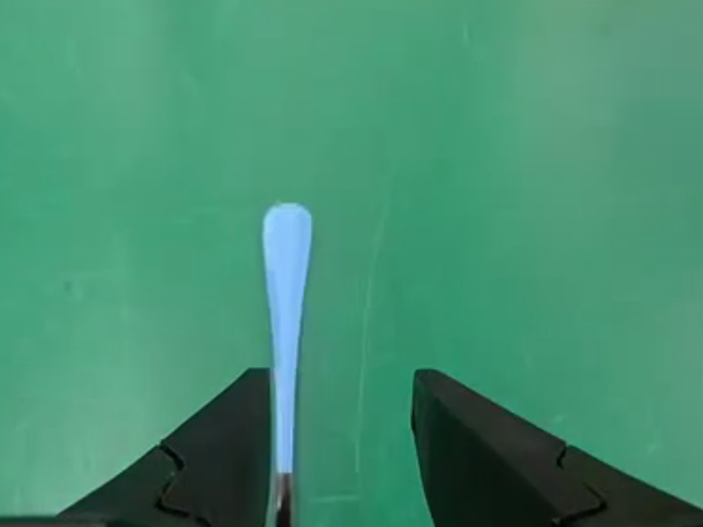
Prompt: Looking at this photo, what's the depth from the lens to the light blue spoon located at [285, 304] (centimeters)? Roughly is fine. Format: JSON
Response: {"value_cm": 21}

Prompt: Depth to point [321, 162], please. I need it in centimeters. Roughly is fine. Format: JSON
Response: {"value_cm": 24}

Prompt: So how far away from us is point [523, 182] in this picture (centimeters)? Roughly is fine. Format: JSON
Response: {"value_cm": 25}

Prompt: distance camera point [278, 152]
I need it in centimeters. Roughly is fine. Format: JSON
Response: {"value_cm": 24}

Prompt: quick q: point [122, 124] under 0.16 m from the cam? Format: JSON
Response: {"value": false}

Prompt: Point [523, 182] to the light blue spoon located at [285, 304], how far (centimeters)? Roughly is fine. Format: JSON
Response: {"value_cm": 11}

